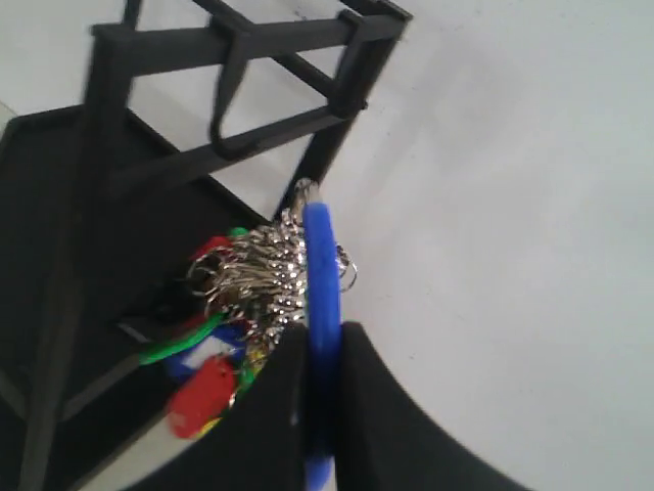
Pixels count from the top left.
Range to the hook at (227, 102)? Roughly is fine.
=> Roughly 20 cm.
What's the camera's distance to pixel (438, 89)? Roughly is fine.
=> Close to 41 cm.
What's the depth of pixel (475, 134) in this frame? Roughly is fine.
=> 42 cm from the camera.
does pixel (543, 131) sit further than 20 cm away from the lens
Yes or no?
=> yes
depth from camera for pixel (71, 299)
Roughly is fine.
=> Close to 21 cm.
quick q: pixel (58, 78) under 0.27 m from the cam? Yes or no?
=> no
